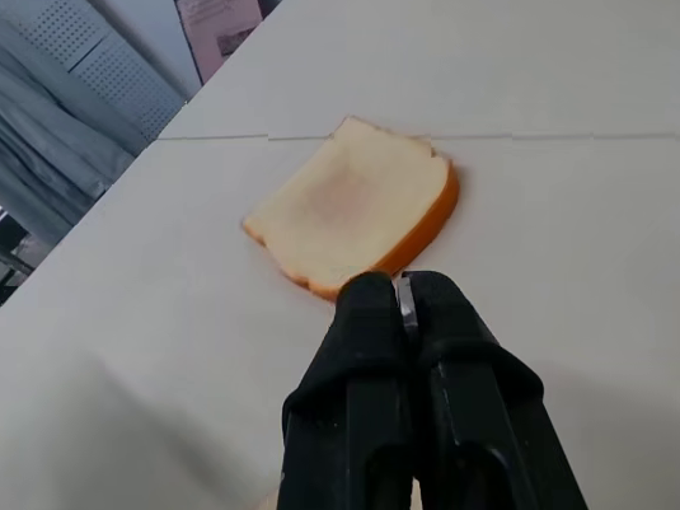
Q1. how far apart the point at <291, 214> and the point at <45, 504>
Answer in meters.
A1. It's about 0.213 meters.

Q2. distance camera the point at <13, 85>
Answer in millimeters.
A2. It's 1210 millimeters away.

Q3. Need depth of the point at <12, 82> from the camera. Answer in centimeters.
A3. The camera is 120.9 centimeters from the point at <12, 82>.

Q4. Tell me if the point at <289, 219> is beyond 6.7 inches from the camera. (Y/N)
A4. Y

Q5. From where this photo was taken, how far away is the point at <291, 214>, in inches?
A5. The point at <291, 214> sits about 12.0 inches away.

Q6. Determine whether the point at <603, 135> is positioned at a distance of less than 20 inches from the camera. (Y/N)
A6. Y

